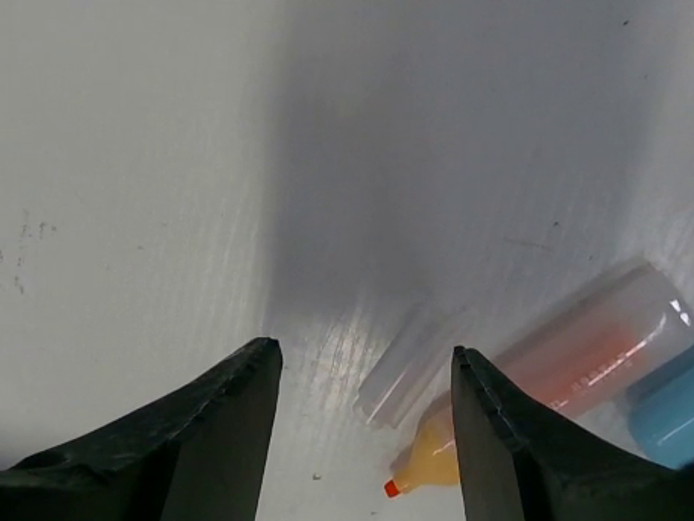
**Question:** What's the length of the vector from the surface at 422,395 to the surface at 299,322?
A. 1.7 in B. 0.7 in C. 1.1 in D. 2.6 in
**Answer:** A. 1.7 in

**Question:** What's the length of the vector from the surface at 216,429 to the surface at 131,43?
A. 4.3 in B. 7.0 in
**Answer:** A. 4.3 in

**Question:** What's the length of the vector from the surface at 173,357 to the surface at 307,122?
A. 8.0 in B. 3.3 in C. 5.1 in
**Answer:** B. 3.3 in

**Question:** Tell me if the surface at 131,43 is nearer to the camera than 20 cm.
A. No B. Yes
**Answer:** B. Yes

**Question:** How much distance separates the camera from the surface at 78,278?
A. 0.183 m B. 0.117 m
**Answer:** A. 0.183 m

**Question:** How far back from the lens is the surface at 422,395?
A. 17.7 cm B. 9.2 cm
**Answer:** A. 17.7 cm

